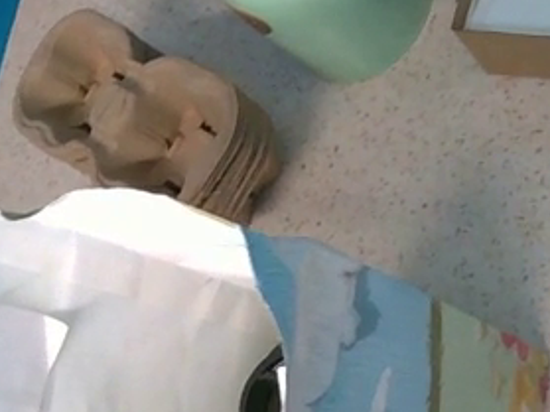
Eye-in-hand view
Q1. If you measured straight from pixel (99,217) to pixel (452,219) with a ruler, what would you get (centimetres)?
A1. 25.6 cm

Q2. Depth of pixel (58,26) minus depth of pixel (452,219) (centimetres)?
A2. 12.3 cm

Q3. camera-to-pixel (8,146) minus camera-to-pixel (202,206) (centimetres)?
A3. 27.5 cm

